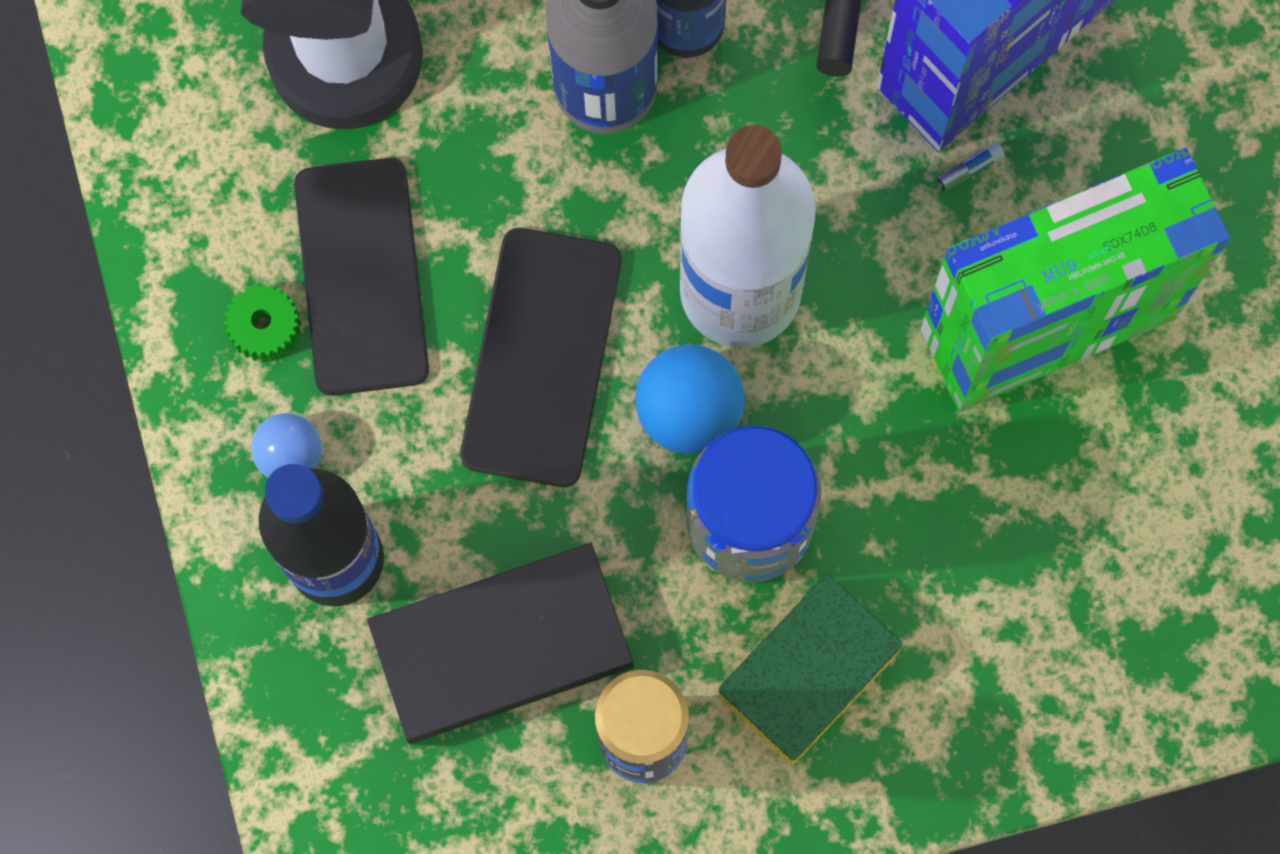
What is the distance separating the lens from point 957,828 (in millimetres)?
1936

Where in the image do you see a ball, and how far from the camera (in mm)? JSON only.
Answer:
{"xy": [285, 443], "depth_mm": 1942}

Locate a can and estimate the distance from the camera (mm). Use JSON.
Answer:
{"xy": [642, 726], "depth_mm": 1815}

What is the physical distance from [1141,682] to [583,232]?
0.442 m

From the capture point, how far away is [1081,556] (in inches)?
77.49

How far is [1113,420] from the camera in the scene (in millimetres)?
1985

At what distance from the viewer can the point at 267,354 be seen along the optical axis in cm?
197.7

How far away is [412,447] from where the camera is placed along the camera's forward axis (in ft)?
6.512

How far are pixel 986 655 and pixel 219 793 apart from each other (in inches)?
41.91

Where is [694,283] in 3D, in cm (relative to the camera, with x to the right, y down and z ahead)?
(3.2, -8.5, 189.5)

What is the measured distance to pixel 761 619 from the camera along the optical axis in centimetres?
196.2

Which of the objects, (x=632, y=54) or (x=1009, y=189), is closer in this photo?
(x=632, y=54)

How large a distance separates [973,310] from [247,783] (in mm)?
528

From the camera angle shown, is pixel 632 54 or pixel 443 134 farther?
pixel 443 134

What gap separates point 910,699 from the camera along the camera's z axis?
1952 millimetres

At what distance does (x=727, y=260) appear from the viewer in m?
1.806

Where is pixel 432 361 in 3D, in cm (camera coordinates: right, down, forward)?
(-12.9, -4.1, 199.6)

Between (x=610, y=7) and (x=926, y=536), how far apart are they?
383 mm

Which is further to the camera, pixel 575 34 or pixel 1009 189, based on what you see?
pixel 1009 189
